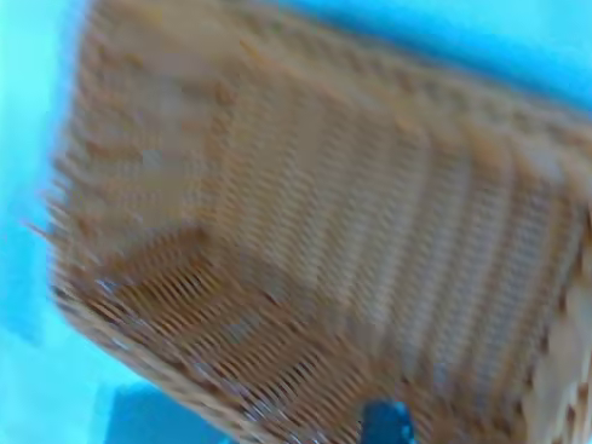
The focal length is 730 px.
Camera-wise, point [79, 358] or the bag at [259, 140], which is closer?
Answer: Not in the image
Can you see the brown basket? Yes or no?
Answer: Yes
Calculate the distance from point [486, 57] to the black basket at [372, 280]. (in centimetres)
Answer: Black basket not found
